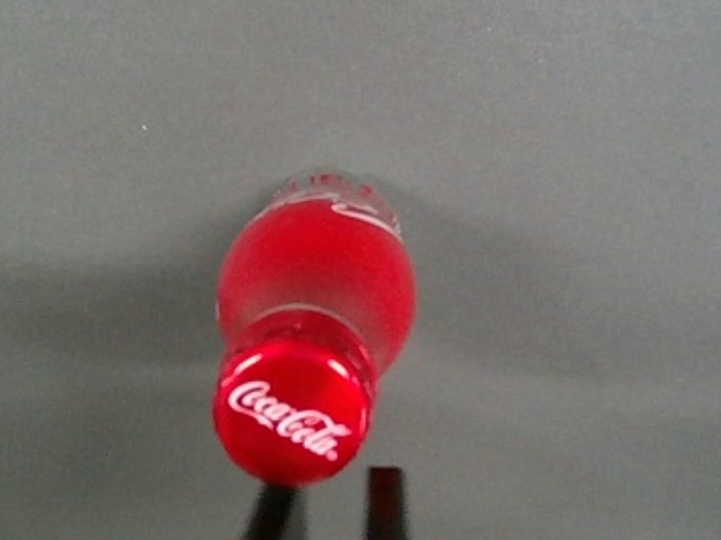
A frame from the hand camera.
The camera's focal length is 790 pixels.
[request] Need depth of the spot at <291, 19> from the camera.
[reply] 291 millimetres
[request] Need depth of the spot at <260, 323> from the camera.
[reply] 135 millimetres
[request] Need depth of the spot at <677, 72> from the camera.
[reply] 298 millimetres
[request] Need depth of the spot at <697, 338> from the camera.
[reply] 321 millimetres
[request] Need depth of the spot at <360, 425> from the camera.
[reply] 127 millimetres
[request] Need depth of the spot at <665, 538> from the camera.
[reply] 340 millimetres
